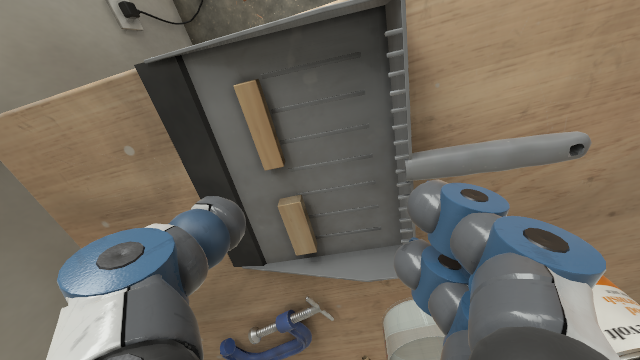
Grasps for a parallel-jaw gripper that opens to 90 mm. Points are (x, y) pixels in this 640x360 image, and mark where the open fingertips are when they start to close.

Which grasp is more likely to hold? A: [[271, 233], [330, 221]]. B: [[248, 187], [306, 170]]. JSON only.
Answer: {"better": "A", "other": "misses"}

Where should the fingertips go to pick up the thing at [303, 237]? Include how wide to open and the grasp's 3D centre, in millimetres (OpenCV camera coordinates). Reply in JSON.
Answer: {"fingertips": [[279, 227], [320, 220]], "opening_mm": 48, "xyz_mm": [-23, 49, 282]}

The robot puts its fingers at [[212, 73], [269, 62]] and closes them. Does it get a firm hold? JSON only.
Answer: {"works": false, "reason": "misses"}

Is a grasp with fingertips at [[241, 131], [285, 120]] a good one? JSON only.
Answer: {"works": true}

